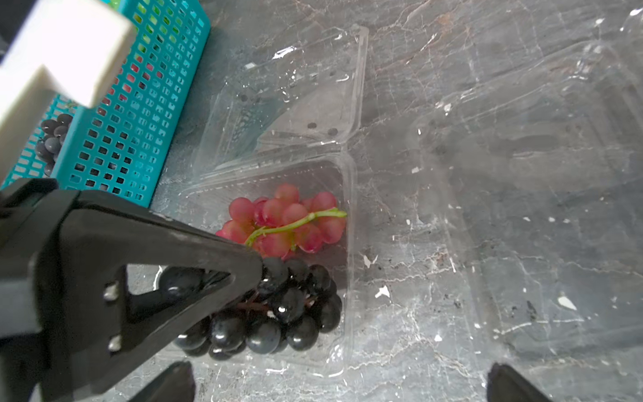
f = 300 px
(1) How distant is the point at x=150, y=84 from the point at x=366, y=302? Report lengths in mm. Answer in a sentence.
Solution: The straight-line distance between the point at x=366, y=302 and the point at x=150, y=84 is 311 millimetres.
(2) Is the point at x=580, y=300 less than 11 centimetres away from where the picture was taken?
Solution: No.
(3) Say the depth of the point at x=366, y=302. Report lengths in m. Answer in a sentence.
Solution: The camera sees the point at x=366, y=302 at a depth of 0.226 metres.
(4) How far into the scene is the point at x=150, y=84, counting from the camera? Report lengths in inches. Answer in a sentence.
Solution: The z-distance from the camera to the point at x=150, y=84 is 13.6 inches.
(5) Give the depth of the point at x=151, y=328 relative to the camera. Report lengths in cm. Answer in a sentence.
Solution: From where the picture was taken, the point at x=151, y=328 is about 12.3 centimetres away.
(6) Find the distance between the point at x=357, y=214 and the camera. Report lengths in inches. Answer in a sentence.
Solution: The distance from the camera to the point at x=357, y=214 is 9.7 inches.
